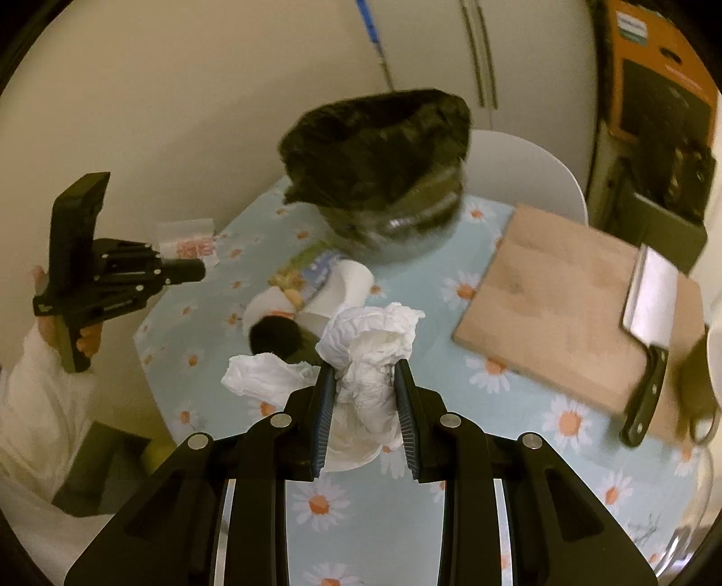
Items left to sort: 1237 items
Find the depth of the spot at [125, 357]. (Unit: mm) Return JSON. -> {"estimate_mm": 504}
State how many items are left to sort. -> There are 1237 items left to sort.
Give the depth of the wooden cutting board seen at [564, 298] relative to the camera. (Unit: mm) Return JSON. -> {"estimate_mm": 252}
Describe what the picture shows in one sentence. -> A black gripper holds a crumpled white tissue above a table with a blue daisy-patterned cover, where a bin with a black liner, a small pile of trash and a cutting board with a cleaver sit, while a hand at the left holds another black device.
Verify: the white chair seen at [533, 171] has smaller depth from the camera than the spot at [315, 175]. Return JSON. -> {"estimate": false}
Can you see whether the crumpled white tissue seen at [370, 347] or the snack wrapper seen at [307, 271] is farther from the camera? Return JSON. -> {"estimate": "snack wrapper"}
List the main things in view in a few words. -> Gripper, crumpled tissue, lined bin, cutting board, cleaver, white chair, trash, handheld device
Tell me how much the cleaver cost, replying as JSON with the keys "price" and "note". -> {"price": null, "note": "The photo doesn't show what the cleaver cost."}
